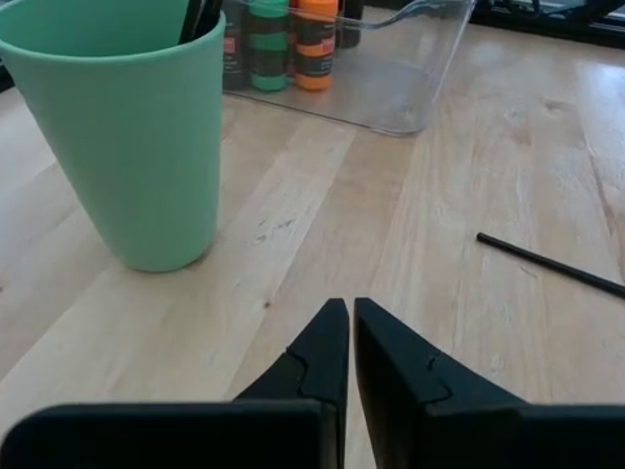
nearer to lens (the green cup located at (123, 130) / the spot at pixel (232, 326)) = green cup located at (123, 130)
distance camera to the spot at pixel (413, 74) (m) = 0.315
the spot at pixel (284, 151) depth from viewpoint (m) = 0.322
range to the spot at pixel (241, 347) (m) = 0.200
